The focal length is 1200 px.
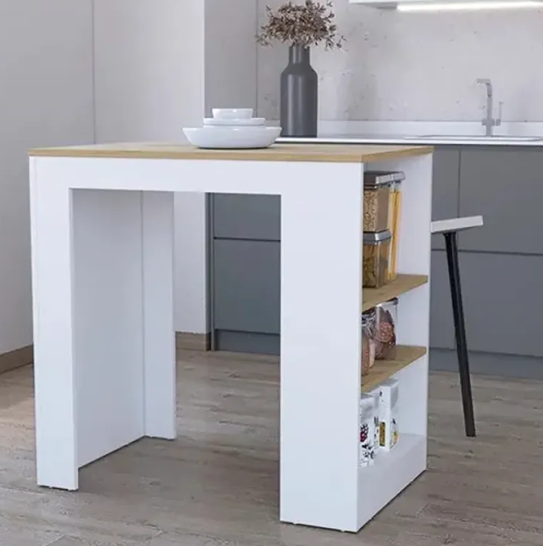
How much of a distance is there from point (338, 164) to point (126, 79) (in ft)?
8.21

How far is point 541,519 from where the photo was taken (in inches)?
119

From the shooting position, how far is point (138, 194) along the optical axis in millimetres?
3553

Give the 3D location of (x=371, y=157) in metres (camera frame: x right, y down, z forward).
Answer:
(0.24, -0.27, 2.87)

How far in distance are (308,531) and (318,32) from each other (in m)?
2.72

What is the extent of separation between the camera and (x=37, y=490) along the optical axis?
3.21 m

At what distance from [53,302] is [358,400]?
0.87 metres

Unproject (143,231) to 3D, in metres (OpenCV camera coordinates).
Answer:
(-0.38, -0.13, 3.58)

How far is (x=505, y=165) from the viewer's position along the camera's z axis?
177 inches

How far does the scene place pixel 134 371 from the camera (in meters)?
3.64

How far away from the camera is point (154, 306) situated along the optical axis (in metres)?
3.62

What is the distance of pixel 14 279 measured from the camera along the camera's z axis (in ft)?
15.5

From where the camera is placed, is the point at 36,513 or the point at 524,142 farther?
the point at 524,142

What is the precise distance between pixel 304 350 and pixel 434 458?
822mm

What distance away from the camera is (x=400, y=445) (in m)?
3.31

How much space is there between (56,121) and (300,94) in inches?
40.1

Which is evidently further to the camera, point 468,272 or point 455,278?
point 468,272

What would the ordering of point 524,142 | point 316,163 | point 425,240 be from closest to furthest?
point 316,163 → point 425,240 → point 524,142

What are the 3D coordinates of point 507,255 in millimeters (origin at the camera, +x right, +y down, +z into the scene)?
(886, -65, 4544)

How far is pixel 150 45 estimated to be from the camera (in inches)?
200

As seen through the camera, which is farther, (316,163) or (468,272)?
(468,272)

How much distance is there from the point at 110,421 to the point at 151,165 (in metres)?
0.90

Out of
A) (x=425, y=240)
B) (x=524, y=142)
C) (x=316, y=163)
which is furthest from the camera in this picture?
(x=524, y=142)
